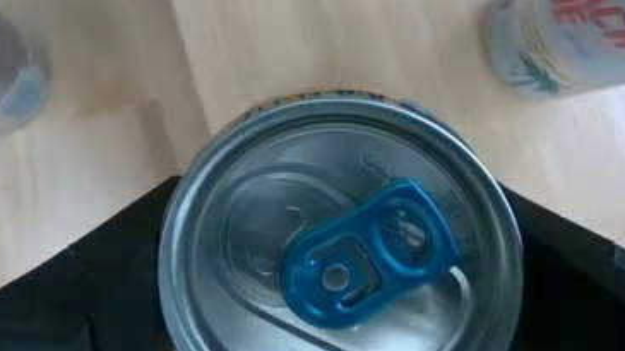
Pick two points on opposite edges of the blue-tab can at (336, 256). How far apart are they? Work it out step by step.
Real size ≈ 5.1 cm
Edge pixels: (161, 256), (519, 256)
Apparent size = 519 − 161 = 358 px
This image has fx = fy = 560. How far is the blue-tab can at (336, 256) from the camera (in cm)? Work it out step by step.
Distance from the camera = focal length × real size / apparent size = 560 × 5.1 / 358 = 8.0 cm
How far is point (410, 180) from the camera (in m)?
0.077
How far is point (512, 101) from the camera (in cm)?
25.0
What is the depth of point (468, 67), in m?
0.250
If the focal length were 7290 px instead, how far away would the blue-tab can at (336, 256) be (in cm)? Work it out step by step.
Distance from the camera = focal length × real size / apparent size = 7290 × 5.1 / 358 = 103.9 cm
